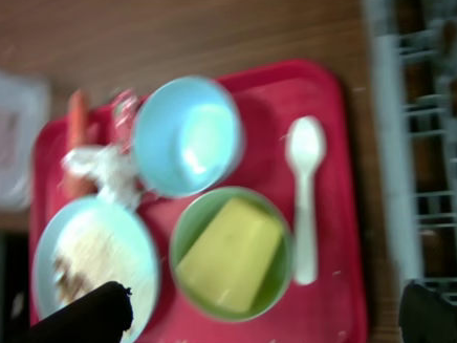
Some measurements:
(1) Is the pale blue bowl near column 187, row 134 to the gripper's left or to its right?
Solution: left
(2) Would the gripper still be short of the pale blue bowl near column 187, row 134 after advancing 0.4 m in the direction it points? Write 1 for yes and 0 for no.
Solution: 0
